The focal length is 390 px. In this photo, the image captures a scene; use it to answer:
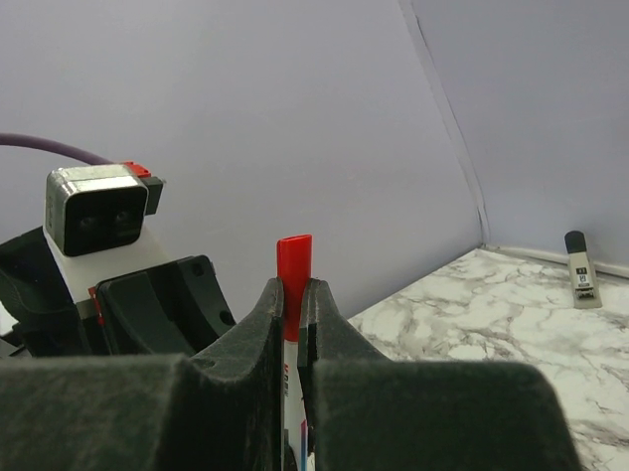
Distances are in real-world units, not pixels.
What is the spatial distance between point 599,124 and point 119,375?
2.229 feet

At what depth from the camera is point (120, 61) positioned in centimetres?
62.4

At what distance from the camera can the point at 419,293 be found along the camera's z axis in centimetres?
76.9

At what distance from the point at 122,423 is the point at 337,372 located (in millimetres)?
18

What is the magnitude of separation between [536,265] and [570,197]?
5.37 inches

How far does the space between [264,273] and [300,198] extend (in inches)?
6.28

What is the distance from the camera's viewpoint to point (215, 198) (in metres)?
0.701

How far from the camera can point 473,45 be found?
2.246 feet

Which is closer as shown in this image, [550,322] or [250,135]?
[550,322]

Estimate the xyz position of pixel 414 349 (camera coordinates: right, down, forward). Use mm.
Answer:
(157, 178, 609)

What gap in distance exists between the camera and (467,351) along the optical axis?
21.97 inches

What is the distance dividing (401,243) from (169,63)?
55.5 centimetres

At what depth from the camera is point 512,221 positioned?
78.7 centimetres

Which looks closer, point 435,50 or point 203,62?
point 203,62

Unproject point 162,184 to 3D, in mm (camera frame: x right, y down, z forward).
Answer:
(-87, -29, 225)

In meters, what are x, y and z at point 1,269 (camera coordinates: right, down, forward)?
(-0.190, 0.021, 0.235)

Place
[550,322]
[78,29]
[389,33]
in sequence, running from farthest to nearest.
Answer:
[389,33] → [78,29] → [550,322]

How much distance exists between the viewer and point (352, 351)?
0.080 metres

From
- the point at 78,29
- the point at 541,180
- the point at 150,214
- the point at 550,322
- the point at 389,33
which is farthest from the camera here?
the point at 389,33

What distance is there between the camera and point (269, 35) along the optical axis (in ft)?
2.264

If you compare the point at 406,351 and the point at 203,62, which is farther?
the point at 203,62

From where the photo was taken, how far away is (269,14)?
2.246ft

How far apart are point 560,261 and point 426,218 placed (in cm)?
26.5
